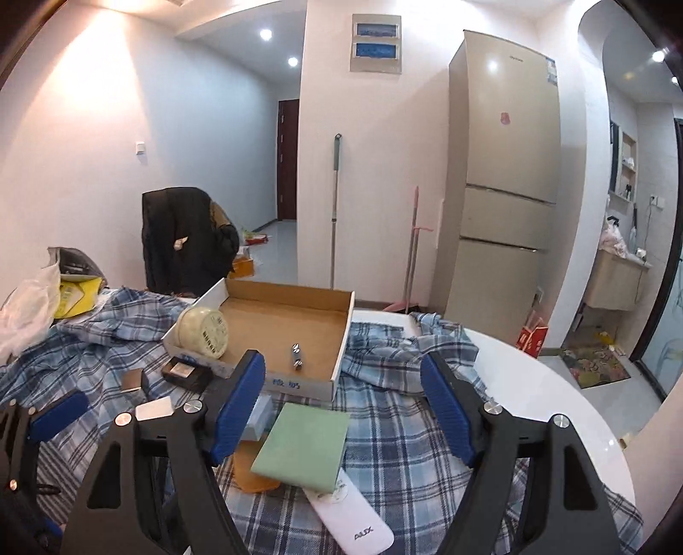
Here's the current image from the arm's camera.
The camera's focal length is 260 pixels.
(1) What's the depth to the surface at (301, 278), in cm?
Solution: 188.5 cm
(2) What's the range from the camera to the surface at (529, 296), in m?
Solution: 1.155 m
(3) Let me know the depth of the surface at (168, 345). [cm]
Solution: 28.9 cm
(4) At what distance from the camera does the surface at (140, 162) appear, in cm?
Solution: 143.1 cm
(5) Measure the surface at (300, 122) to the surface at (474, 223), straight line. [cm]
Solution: 121.2 cm
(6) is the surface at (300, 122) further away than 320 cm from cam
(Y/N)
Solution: N
